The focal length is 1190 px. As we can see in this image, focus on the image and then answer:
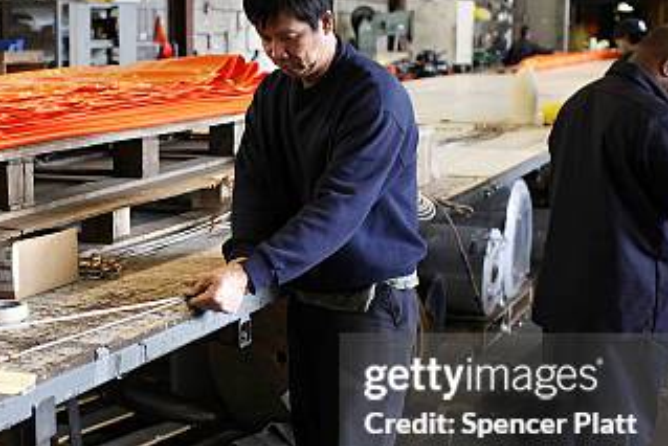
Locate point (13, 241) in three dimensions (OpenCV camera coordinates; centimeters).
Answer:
(-75, 4, 274)

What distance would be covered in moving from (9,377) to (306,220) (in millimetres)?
961

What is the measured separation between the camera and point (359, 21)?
1313 cm

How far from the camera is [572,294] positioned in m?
4.13

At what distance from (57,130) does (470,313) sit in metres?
3.02

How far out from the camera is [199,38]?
13.1 m

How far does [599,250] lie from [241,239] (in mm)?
1442

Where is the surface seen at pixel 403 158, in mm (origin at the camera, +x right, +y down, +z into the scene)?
(171, -162, 3012)

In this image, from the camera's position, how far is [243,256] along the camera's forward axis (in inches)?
118

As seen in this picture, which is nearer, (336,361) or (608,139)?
(336,361)

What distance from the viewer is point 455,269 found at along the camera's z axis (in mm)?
5402

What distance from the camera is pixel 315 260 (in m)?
2.78

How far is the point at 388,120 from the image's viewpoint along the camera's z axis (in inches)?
114

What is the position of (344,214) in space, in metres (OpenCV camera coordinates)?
(0.02, -0.02, 2.81)

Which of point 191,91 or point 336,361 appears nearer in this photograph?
point 336,361

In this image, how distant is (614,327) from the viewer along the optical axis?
406 centimetres

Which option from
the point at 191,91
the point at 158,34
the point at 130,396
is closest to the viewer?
the point at 191,91

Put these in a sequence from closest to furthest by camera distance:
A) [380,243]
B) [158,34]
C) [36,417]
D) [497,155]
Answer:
1. [36,417]
2. [380,243]
3. [497,155]
4. [158,34]

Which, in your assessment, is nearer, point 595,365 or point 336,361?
point 336,361

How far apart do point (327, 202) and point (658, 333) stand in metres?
1.75

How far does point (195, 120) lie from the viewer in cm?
371

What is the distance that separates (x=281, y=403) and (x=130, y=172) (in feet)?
4.55

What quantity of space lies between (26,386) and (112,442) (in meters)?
2.47
